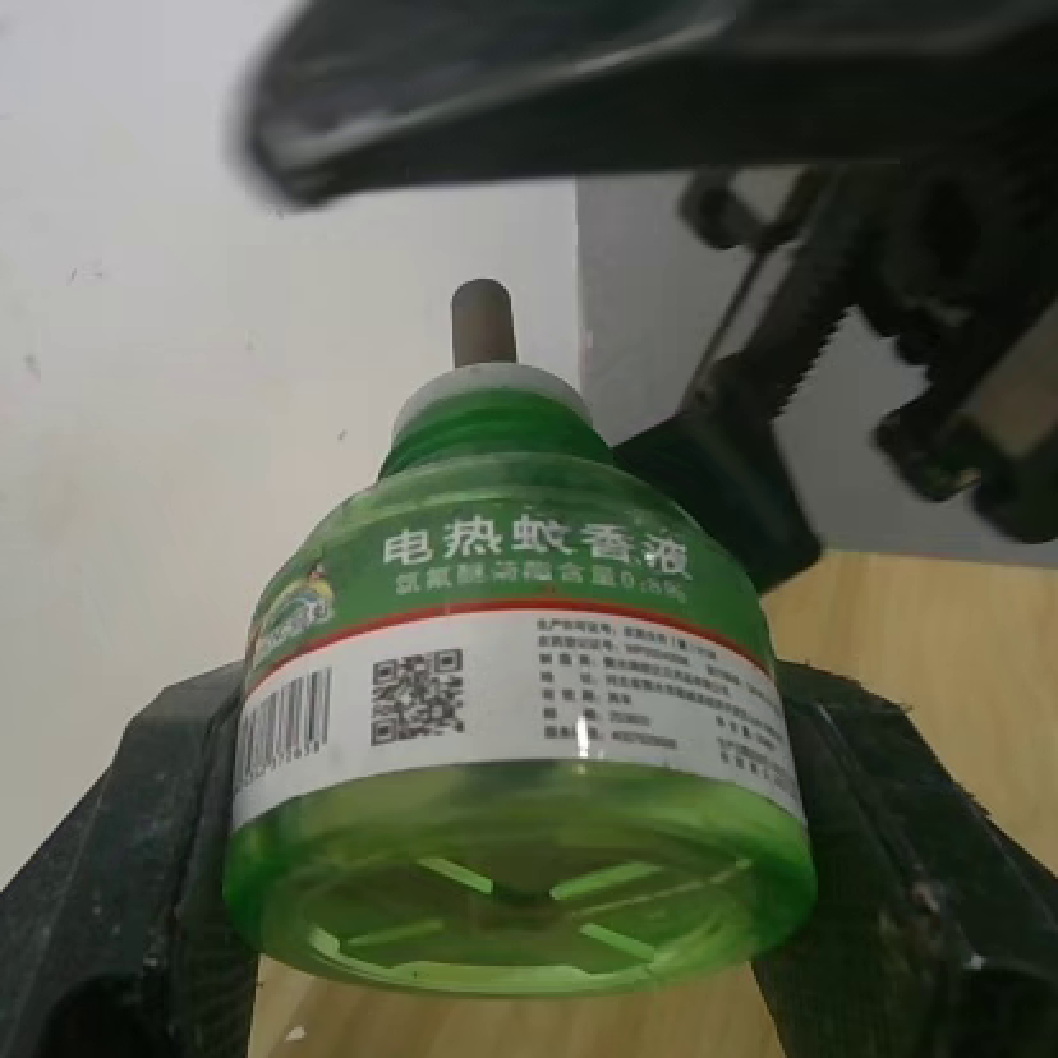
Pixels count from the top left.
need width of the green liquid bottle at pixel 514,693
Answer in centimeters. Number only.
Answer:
4
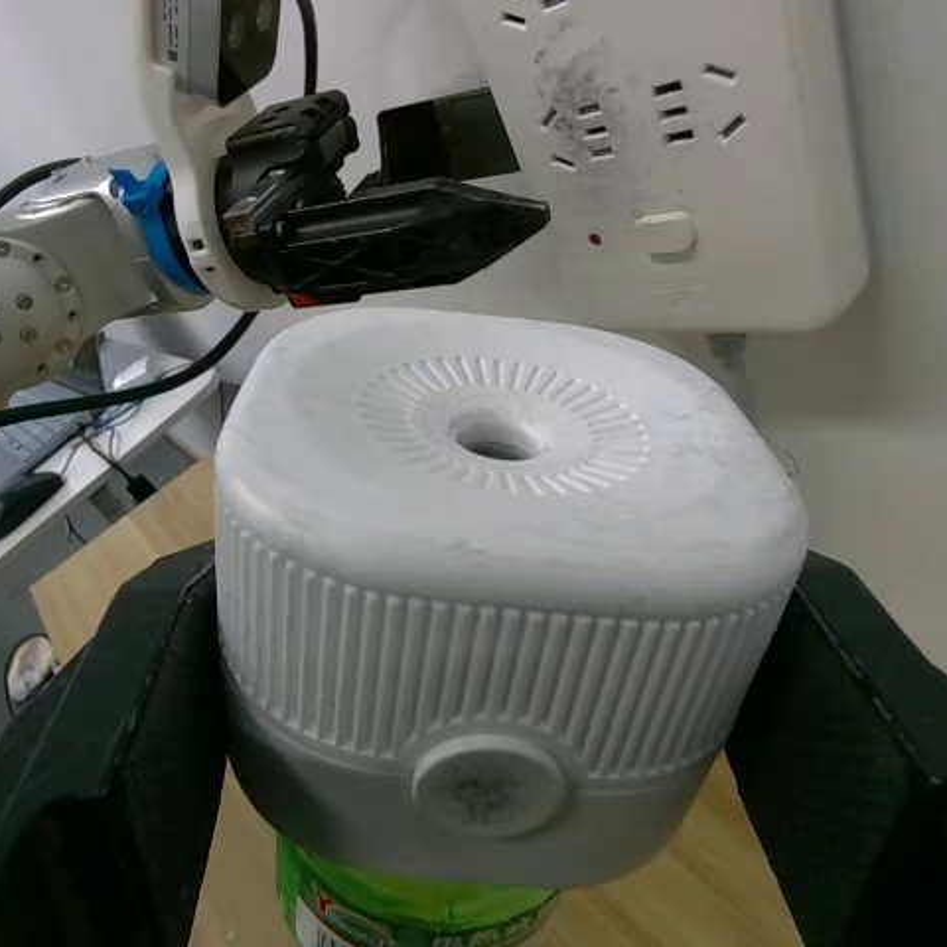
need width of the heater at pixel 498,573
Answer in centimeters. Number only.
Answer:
5
